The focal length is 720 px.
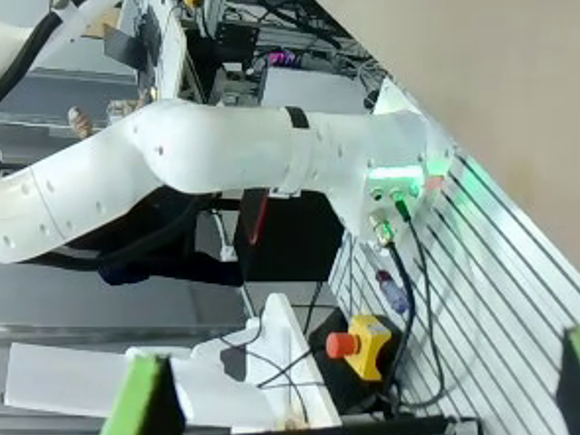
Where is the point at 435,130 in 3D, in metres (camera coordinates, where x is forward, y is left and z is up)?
(0.913, -0.190, 0.111)

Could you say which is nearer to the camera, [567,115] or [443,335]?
[567,115]

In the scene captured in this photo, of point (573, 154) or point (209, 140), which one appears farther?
point (209, 140)

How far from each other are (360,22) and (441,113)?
0.242m

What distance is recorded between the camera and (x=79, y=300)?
4.070 metres

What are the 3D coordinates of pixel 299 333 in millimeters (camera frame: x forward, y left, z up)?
(1132, -16, -186)

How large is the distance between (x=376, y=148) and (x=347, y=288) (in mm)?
335

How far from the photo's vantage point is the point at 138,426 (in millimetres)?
119

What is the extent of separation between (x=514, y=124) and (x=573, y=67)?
86 mm

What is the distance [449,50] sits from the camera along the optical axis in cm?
68.4

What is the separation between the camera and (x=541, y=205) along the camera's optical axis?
54.4cm

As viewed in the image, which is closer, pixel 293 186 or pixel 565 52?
pixel 565 52

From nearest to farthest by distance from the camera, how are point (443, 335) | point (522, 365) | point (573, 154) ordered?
point (573, 154), point (522, 365), point (443, 335)

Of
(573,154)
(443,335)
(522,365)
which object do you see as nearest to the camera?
(573,154)

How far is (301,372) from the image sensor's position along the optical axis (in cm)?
109.2

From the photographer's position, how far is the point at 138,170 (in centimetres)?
84.6

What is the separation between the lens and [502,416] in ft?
2.507

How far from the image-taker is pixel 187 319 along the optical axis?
162.98 inches

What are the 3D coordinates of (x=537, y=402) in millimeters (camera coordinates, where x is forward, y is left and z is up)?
(704, -258, -196)

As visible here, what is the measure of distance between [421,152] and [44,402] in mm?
583

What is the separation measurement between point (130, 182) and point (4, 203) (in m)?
0.155

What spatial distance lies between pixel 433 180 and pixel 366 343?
0.836 feet

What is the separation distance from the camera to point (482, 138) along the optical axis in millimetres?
627
